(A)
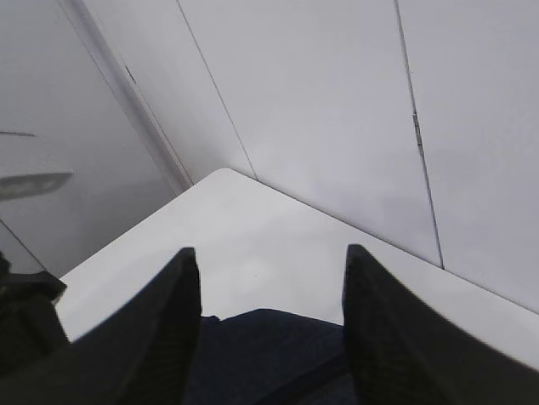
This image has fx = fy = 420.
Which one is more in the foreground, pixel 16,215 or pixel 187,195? pixel 187,195
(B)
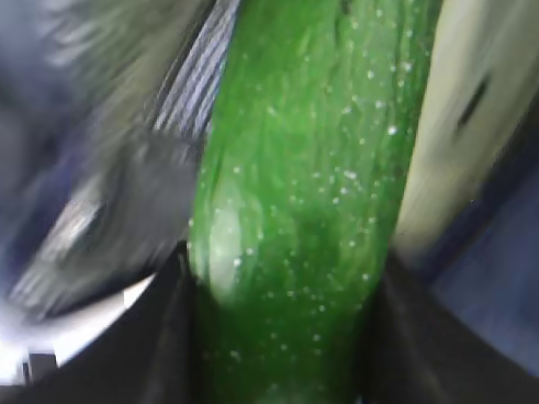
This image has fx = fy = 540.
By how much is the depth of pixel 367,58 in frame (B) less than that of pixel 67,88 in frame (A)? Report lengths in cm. 81.2 cm
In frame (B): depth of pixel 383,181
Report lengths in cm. 8.6 cm
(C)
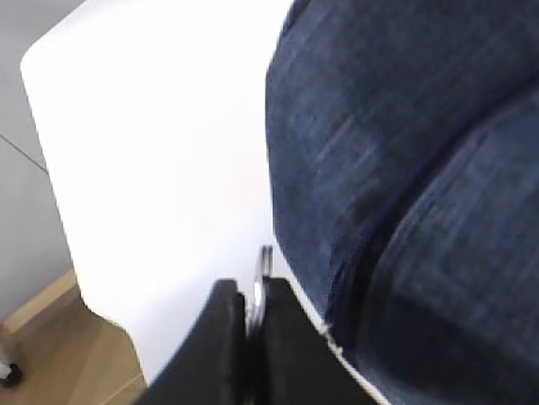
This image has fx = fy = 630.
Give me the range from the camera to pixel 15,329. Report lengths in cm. 178.7 cm
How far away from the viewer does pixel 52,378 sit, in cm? 160.9 cm
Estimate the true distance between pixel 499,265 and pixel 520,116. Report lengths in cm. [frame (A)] 17.5 cm
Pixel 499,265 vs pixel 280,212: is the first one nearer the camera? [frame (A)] yes
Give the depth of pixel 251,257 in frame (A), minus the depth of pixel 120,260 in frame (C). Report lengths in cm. 17.8 cm
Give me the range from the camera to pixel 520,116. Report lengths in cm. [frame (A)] 28.6 cm
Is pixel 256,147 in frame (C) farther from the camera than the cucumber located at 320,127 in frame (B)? yes
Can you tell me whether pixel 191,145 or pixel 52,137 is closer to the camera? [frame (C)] pixel 191,145
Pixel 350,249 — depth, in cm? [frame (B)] 8.8 cm
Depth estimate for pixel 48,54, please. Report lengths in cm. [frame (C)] 72.3 cm
